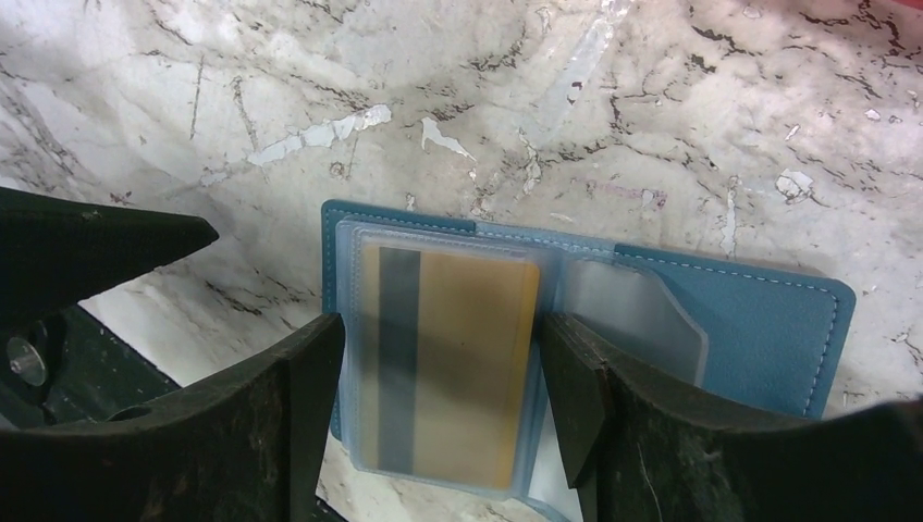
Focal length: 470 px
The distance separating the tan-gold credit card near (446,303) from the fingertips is 0.3 in.
